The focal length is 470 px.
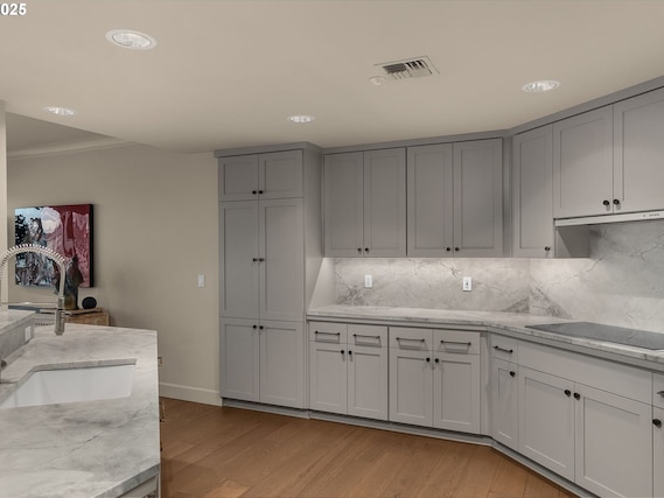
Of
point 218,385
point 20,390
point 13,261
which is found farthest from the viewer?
point 13,261

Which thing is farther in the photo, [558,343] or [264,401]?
[264,401]

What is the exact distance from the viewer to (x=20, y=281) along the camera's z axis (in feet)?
18.9

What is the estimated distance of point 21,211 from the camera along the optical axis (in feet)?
19.0

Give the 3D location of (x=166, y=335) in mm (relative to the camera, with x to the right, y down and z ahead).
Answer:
(-1704, 890, 4884)

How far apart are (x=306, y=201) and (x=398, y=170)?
84 centimetres

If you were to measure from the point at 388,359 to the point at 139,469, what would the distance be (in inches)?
112

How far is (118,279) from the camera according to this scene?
16.9 feet

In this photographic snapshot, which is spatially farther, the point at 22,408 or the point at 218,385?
the point at 218,385

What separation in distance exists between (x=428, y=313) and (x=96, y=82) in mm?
2873

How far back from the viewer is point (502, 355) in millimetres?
3293

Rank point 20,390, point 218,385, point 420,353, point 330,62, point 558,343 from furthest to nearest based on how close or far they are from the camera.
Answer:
point 218,385 → point 420,353 → point 558,343 → point 330,62 → point 20,390

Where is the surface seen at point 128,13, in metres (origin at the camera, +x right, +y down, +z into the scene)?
(-0.80, -0.93, 1.86)

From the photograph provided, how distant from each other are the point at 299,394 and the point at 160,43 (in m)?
2.97

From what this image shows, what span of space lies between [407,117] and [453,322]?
1548 millimetres

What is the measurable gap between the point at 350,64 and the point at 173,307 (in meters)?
3.38

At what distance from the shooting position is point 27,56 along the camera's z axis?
2.29 m

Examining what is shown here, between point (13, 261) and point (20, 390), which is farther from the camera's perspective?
point (13, 261)

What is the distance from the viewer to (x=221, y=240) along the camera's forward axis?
4461 millimetres

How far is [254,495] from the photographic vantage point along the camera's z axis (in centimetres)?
282

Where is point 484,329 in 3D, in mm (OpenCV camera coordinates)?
(1133, 596, 3435)

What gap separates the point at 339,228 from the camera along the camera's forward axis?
13.9 ft

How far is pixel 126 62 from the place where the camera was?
2340mm
